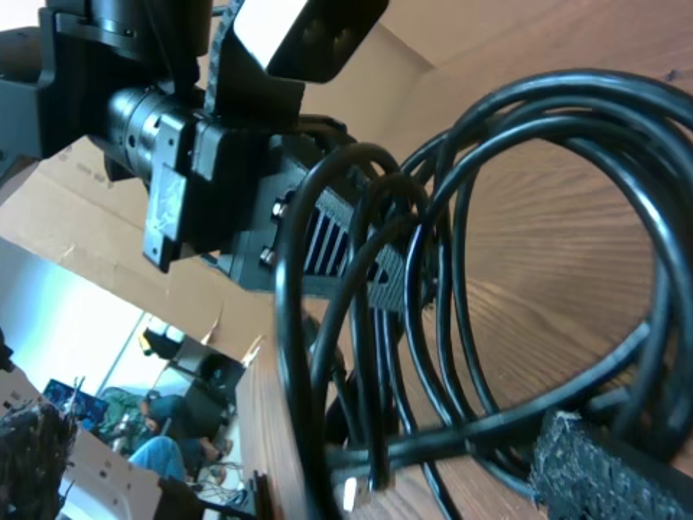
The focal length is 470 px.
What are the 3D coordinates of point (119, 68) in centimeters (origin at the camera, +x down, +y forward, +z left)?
(-9.6, 22.5, 11.4)

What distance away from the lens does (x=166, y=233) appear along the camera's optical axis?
177mm

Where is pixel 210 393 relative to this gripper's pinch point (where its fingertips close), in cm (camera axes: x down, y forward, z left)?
(94.9, 329.3, 100.1)

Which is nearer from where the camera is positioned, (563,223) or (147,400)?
(563,223)

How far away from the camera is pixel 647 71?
1.364 ft

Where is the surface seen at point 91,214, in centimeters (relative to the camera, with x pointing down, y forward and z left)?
(-9.3, 92.2, 52.4)

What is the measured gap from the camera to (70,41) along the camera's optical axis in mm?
209

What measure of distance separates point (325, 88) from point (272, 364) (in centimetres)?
58.3

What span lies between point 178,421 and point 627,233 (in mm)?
3480

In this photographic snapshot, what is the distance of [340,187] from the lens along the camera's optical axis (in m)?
0.17

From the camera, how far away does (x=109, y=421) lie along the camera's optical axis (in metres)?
3.21

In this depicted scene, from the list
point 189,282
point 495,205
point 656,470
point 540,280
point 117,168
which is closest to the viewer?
point 656,470

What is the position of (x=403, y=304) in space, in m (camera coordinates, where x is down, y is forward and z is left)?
(0.016, 0.173, -0.020)

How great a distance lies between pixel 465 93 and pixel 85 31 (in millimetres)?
645

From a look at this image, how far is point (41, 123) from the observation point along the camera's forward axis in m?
0.21

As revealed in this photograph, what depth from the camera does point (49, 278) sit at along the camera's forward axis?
3320 millimetres

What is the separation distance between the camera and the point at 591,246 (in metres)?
0.37

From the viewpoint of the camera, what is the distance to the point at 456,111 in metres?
0.74

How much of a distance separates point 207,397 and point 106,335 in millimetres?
932

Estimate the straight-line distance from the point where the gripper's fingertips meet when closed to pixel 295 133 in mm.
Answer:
121

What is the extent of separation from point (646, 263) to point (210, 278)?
83.1 centimetres

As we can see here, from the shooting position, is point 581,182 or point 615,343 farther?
point 581,182

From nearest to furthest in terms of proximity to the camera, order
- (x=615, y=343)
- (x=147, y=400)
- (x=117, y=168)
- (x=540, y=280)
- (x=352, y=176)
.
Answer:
(x=352, y=176), (x=117, y=168), (x=615, y=343), (x=540, y=280), (x=147, y=400)

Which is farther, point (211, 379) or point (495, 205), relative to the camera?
point (211, 379)

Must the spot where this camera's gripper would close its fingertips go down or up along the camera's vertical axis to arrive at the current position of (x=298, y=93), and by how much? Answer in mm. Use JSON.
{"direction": "up", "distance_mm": 109}

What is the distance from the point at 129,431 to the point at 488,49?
3368 millimetres

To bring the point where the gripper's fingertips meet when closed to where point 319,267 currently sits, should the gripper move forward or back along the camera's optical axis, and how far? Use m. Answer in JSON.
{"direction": "forward", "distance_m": 0.086}
